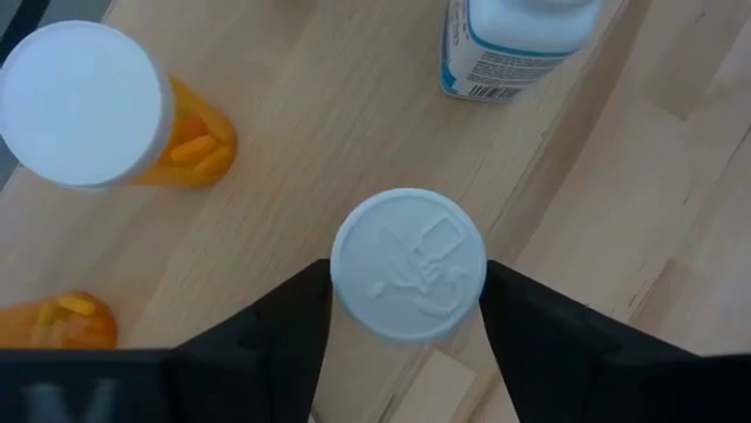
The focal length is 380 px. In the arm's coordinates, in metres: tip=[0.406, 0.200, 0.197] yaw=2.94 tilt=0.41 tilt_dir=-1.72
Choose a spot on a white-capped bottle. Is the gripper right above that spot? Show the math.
White-capped bottle: at (408, 264)
Spot straight below the gripper: (413, 281)
Offset right in the picture ≈ -0.002 m
Offset up in the picture ≈ 0.007 m
Picture right, in the arm's axes = (cos(yaw), sin(yaw)) = (cos(2.94), sin(2.94)) = (-0.980, 0.200)
Picture up, in the arm's axes = (-sin(yaw), cos(yaw)) = (-0.200, -0.980)
Move = offset right * picture right + offset up * picture up = -0.002 * (-0.980, 0.200) + 0.007 * (-0.200, -0.980) = (0.001, -0.007) m
New position = tip + move = (0.406, 0.200) + (0.001, -0.007) = (0.407, 0.193) m
Distance to move = sqrt(0.001^2 + (-0.007)^2) = 0.007 m
Lined up (within 0.02 m)? 0.007 < 0.02, so yes
